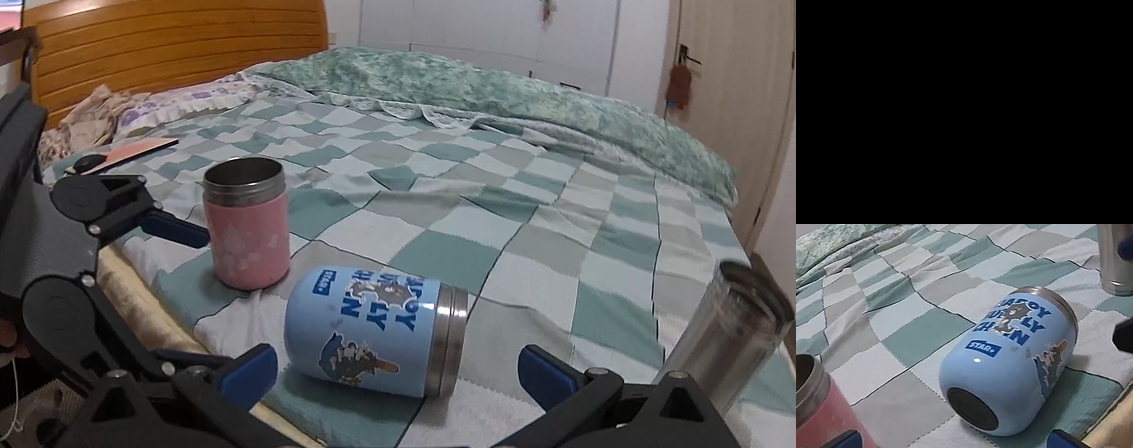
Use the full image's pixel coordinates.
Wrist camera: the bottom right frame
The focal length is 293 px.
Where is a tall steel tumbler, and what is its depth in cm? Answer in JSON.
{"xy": [1115, 233], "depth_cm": 28.0}
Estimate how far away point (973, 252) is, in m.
0.584
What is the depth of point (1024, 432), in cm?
21.7
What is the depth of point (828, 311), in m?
0.601
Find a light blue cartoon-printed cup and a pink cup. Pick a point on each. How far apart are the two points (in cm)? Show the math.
Light blue cartoon-printed cup: at (1011, 361), depth ~ 18.9 cm
Pink cup: at (809, 423), depth ~ 16.8 cm
Difference in the image plane ~ 13.6 cm
Depth difference = 18.9 - 16.8 = 2.1 cm
Straight-line distance = sqrt(difference in the image plane**2 + depth difference**2) = sqrt(13.6**2 + 2.1**2) = 13.8 cm
